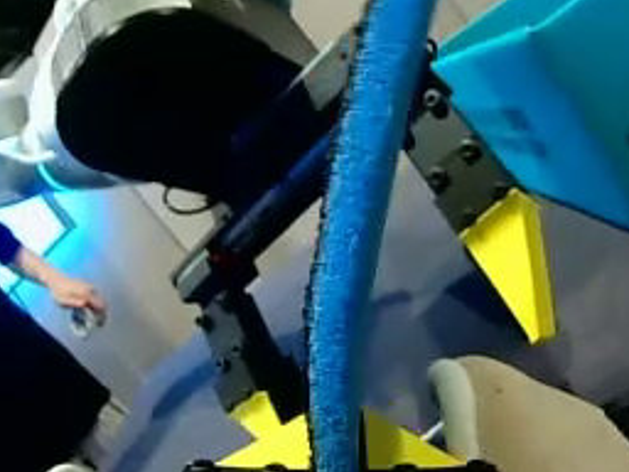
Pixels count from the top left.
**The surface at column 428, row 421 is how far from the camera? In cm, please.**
Around 28 cm.

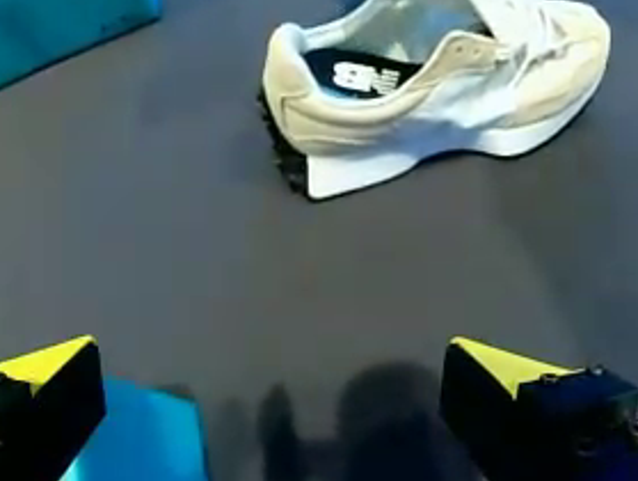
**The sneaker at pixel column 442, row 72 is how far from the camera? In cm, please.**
Around 27 cm.

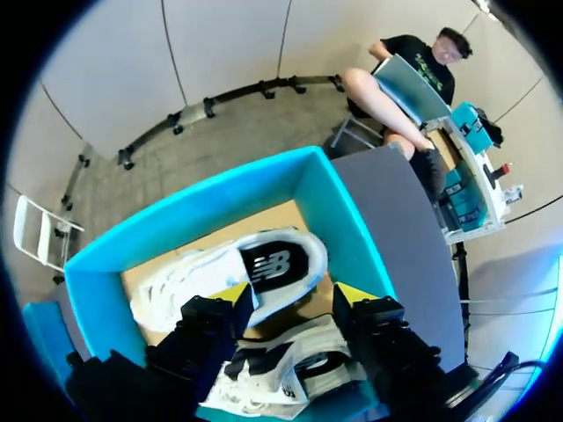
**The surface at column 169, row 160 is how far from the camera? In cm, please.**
Around 107 cm.

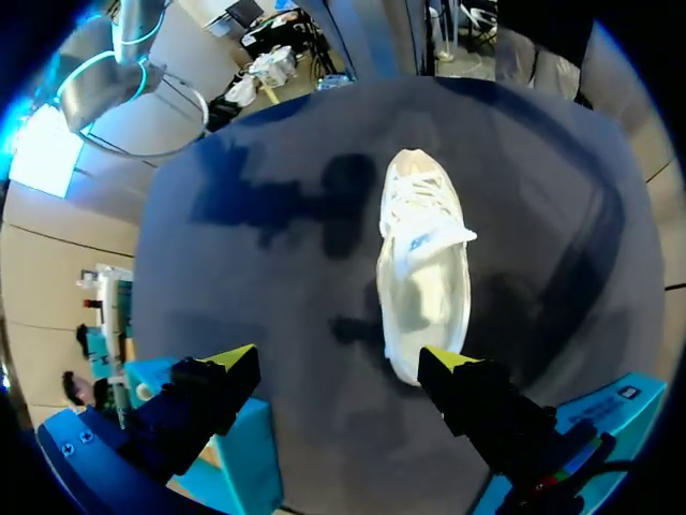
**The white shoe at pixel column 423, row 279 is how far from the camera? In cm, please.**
Around 25 cm.

